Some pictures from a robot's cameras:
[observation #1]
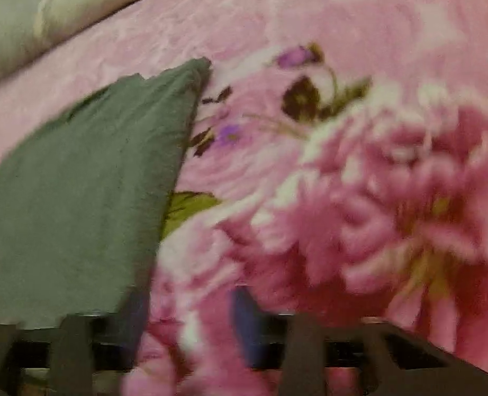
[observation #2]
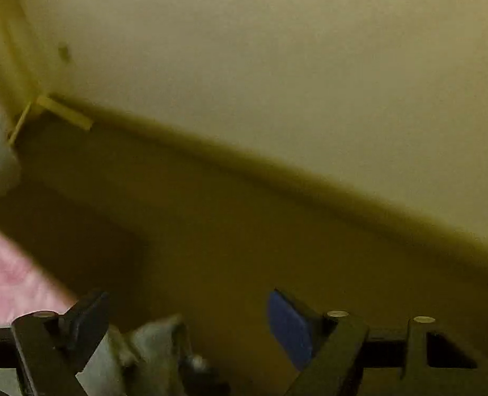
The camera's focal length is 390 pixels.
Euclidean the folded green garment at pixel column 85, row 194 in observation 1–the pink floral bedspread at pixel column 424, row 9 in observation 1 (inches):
11.9
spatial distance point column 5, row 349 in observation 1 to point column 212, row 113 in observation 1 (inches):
9.8
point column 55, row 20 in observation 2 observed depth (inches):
54.3
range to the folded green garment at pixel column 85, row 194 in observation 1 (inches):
10.8
